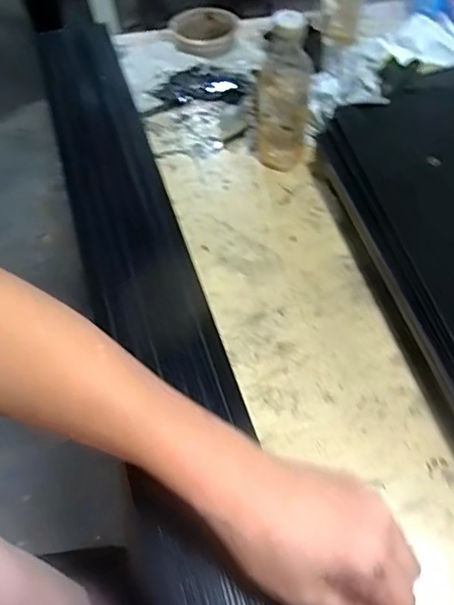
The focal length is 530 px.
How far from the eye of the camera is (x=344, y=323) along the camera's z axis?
2.145 ft

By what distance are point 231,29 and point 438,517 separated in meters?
0.950

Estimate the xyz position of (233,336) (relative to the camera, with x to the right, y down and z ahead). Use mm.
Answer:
(10, 44, 654)

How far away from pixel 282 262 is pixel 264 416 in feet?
0.760

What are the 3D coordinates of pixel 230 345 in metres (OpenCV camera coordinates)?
(0.007, 0.054, 0.645)

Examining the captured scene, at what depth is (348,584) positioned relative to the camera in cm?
24.2

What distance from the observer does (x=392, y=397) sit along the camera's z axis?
580 millimetres

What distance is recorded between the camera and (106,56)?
611 millimetres

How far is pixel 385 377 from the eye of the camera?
0.600 m

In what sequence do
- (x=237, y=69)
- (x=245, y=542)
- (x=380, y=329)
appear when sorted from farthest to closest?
(x=237, y=69) → (x=380, y=329) → (x=245, y=542)

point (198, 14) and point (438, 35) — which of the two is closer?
point (438, 35)

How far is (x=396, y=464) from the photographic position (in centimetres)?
53.1

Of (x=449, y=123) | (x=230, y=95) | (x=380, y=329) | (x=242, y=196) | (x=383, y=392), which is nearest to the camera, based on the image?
(x=383, y=392)

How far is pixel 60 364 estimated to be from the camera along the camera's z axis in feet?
0.961

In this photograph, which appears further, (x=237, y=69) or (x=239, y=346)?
(x=237, y=69)

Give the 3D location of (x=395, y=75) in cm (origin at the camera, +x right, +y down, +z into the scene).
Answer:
(26.4, -34.9, 82.7)

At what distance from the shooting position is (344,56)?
83.8 cm

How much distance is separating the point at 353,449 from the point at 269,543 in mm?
323

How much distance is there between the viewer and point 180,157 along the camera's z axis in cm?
87.9

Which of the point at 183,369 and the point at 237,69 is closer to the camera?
the point at 183,369

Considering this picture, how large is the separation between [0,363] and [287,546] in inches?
6.96

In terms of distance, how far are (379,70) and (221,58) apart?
1.195 ft

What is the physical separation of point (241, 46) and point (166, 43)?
157 millimetres
